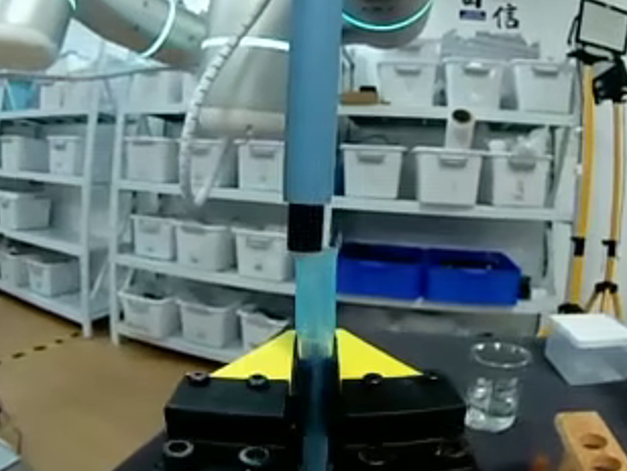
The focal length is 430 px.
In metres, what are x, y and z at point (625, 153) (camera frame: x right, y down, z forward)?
(1.794, -0.403, 1.958)

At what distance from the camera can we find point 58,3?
0.410 meters

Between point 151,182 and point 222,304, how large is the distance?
2.510ft

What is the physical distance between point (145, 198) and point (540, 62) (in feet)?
8.061

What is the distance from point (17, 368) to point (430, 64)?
2.538 metres

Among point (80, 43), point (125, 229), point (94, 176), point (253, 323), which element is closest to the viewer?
point (253, 323)

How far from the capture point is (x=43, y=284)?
253.5 cm

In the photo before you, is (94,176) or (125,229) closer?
(94,176)

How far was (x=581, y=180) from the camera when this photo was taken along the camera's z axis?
1.528 m

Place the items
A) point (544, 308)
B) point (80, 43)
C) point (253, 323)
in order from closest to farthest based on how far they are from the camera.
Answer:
point (544, 308) → point (253, 323) → point (80, 43)

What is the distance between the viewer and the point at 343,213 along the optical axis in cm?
243.8

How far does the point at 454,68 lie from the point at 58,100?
240.3 cm

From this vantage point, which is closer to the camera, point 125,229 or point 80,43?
point 125,229

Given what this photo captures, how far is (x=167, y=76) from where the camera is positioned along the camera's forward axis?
2.110 m

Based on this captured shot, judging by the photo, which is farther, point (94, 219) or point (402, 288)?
point (94, 219)

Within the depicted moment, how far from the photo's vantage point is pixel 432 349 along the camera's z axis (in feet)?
2.120

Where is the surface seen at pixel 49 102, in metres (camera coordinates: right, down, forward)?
(-1.773, -0.825, 2.383)

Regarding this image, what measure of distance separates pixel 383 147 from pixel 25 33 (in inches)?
63.35

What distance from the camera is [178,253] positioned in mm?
2193

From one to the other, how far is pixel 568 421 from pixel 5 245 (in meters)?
3.634

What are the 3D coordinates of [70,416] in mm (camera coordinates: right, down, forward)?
(-999, 789, 1472)

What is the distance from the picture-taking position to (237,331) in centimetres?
223.6

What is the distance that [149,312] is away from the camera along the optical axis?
7.153 feet
